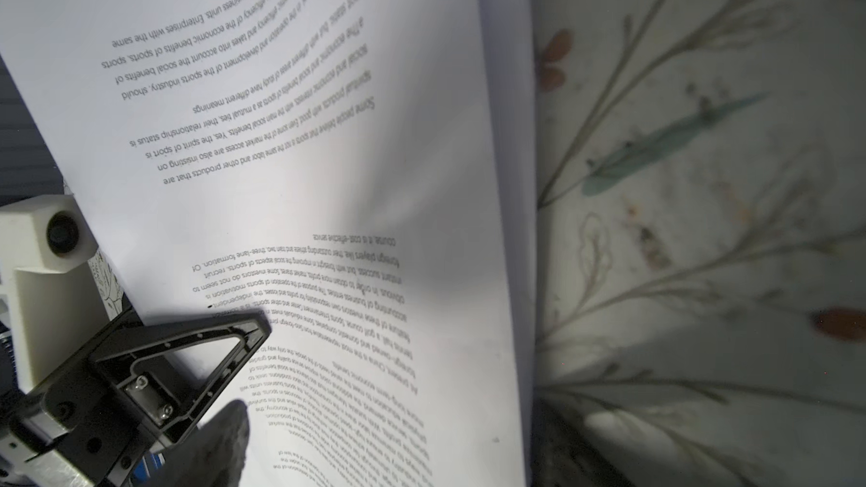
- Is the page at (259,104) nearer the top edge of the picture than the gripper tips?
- yes
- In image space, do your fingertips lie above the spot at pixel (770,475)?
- yes
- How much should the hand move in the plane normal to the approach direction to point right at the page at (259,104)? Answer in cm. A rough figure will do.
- left by 5 centimetres, up by 7 centimetres
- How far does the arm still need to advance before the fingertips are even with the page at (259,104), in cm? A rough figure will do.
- 8 centimetres
